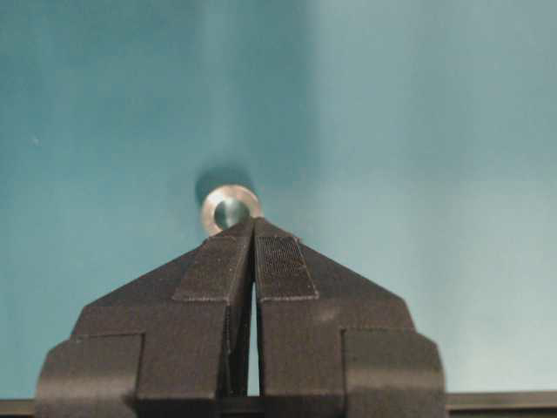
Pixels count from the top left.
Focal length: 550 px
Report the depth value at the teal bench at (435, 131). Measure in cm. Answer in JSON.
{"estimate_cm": 21.2}
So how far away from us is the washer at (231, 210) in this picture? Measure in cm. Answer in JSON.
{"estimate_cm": 21.7}
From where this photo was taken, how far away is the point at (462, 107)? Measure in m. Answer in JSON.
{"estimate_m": 0.209}
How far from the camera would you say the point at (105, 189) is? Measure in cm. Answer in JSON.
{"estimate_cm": 21.5}
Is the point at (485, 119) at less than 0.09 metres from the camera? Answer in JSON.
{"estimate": false}
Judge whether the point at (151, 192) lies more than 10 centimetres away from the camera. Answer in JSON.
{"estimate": true}
